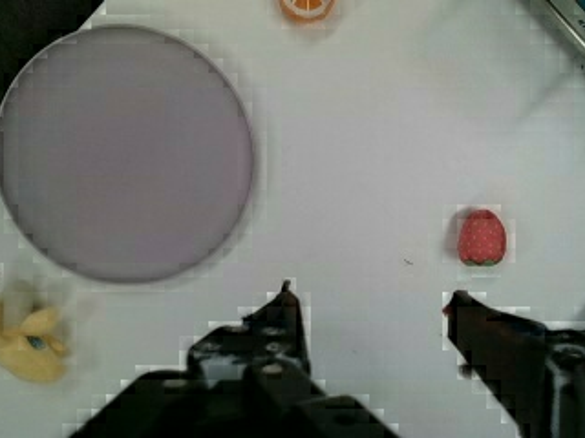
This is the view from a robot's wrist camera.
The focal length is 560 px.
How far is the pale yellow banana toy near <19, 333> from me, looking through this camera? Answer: From the lens, the pale yellow banana toy near <19, 333> is about 20.4 in away.
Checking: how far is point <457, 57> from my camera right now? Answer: Measured from the camera, point <457, 57> is 22.4 in away.
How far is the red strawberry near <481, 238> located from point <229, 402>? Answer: Straight-line distance, the red strawberry near <481, 238> to point <229, 402>: 18.9 in.
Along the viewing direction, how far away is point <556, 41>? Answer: Point <556, 41> sits 22.7 in from the camera.
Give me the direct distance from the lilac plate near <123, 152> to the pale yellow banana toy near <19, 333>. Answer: The distance from the lilac plate near <123, 152> to the pale yellow banana toy near <19, 333> is 7.7 in.
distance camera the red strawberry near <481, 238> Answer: Measured from the camera, the red strawberry near <481, 238> is 21.5 in away.
